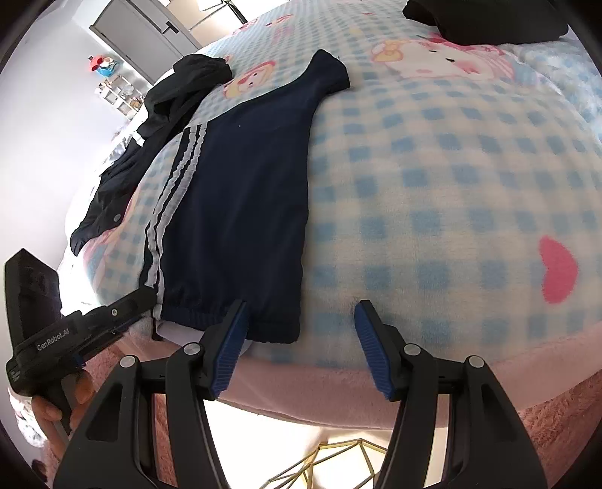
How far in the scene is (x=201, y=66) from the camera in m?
0.382

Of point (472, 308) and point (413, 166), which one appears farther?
point (413, 166)

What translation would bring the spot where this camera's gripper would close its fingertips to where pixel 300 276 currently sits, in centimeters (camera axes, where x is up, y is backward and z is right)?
(1.9, -0.5, -0.1)

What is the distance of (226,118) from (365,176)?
0.209 metres

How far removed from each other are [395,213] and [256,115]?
0.187 m

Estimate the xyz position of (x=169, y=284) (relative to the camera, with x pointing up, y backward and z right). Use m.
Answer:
(-0.029, -0.156, -0.100)

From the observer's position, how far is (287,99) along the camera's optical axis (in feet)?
0.674

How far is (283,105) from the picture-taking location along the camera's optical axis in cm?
20.3

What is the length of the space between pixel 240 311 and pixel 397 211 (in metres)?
0.097

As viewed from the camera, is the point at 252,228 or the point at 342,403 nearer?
the point at 342,403

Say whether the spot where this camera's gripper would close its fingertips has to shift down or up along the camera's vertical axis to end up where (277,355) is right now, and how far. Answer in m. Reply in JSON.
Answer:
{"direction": "down", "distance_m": 0.031}

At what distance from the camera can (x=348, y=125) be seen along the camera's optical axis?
162 millimetres

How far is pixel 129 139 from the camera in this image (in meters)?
0.426

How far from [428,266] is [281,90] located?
238mm

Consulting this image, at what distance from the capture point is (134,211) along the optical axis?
0.263 meters

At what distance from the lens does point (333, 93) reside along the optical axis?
190 millimetres

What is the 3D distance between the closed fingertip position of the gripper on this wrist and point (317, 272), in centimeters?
2.3

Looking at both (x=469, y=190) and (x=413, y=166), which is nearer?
(x=469, y=190)

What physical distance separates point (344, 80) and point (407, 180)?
0.462 ft

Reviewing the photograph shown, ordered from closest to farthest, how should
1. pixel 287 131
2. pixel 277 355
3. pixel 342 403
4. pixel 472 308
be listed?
pixel 472 308
pixel 342 403
pixel 277 355
pixel 287 131

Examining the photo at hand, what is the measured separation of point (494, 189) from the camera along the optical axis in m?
0.091

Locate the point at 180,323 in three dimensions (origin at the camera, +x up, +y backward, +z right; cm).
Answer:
(-5.4, -14.0, -8.3)

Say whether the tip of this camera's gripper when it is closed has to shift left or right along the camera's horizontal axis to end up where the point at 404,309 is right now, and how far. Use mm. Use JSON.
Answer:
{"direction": "right", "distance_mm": 50}

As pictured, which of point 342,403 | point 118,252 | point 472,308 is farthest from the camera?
point 118,252

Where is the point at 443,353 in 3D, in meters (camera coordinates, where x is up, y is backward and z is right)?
(-0.051, -0.085, 0.068)

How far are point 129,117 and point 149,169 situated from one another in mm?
2565

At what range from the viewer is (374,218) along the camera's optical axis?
125 millimetres
